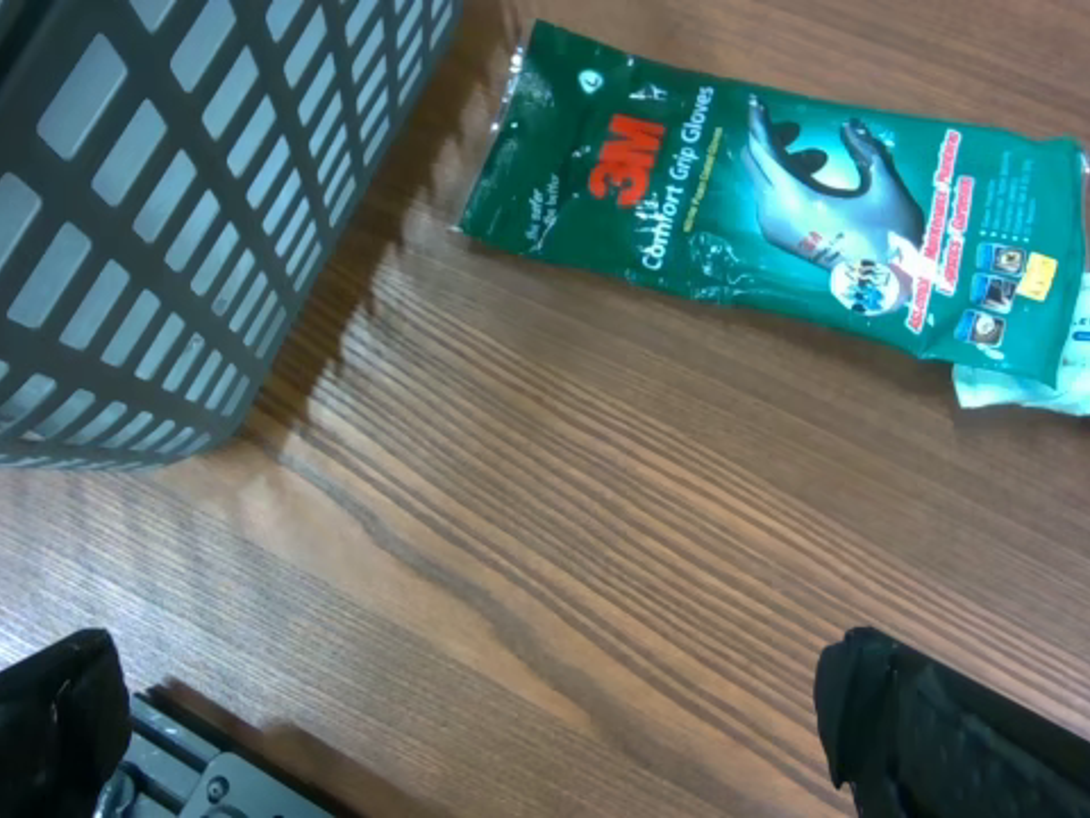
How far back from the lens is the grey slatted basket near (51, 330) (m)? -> ~0.187 m
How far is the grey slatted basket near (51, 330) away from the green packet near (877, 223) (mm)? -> ~363 mm
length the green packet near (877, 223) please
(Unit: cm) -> ~29.5 cm
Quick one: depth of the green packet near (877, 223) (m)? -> ~0.366 m
